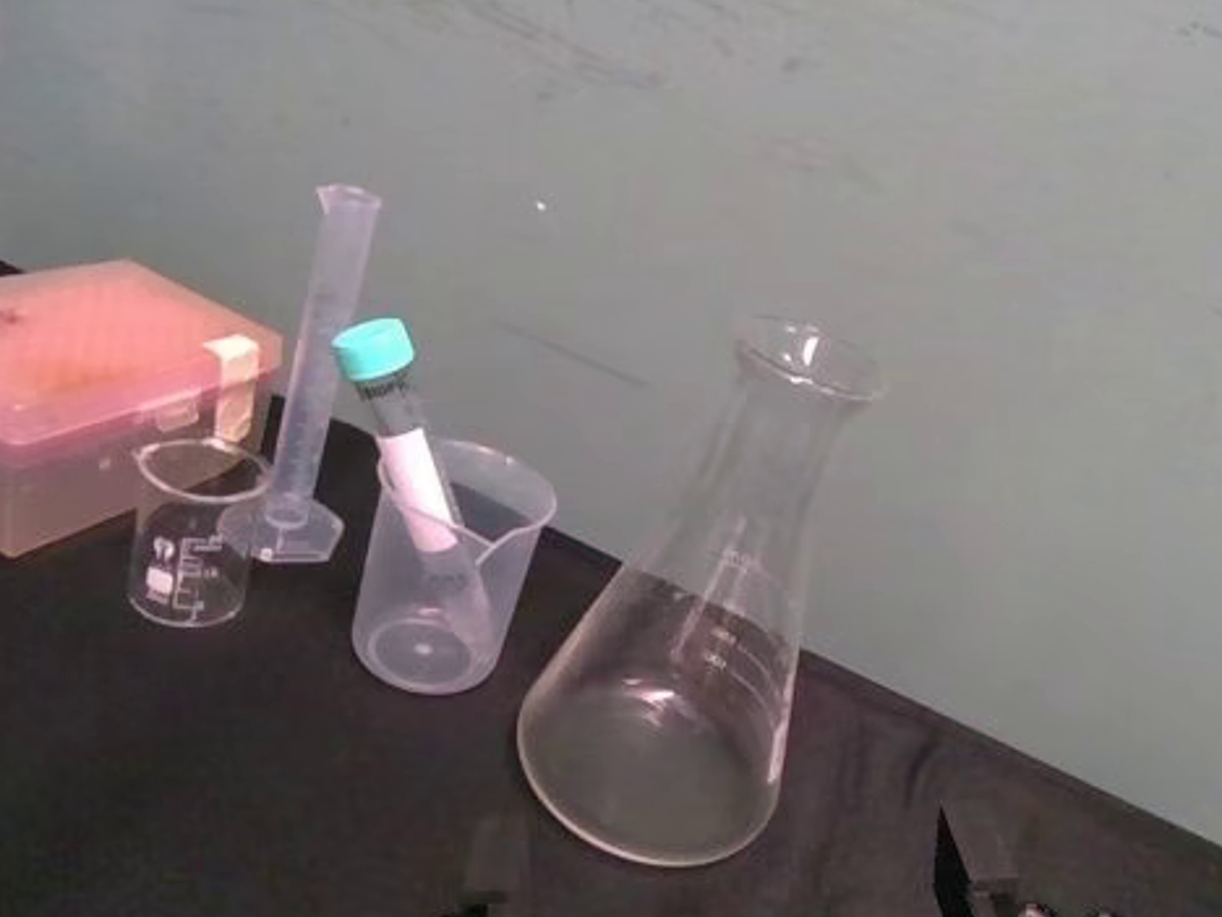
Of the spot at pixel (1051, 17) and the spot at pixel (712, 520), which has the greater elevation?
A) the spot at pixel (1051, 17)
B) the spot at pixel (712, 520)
A
